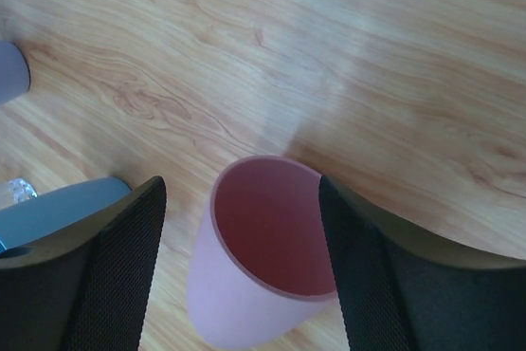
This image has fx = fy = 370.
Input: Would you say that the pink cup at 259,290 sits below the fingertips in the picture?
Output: Yes.
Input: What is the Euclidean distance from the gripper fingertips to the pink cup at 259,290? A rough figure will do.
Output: About 40 mm.
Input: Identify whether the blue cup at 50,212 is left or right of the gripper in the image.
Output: Left.
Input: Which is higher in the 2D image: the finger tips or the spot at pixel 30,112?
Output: The spot at pixel 30,112.
